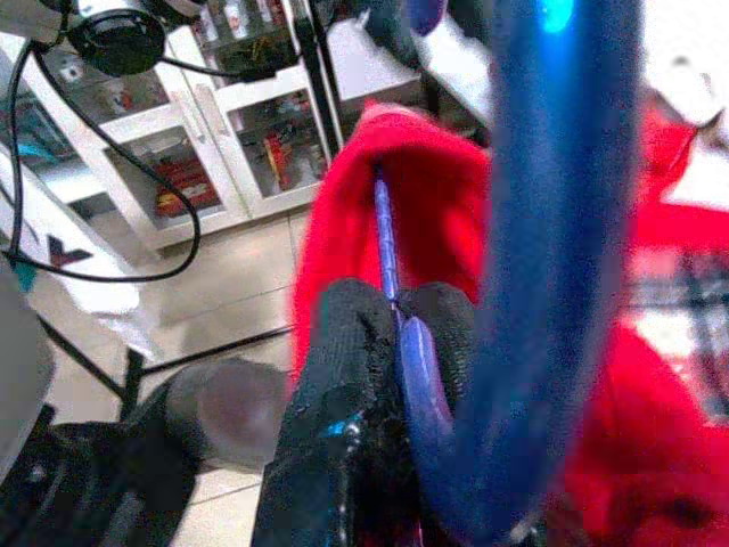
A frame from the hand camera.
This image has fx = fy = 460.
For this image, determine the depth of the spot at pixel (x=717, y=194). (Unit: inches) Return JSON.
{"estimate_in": 11.6}

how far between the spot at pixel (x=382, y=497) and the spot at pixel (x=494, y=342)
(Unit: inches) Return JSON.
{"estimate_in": 0.9}

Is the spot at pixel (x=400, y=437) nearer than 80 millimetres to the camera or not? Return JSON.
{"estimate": true}

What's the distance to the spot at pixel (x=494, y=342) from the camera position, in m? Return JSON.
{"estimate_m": 0.051}

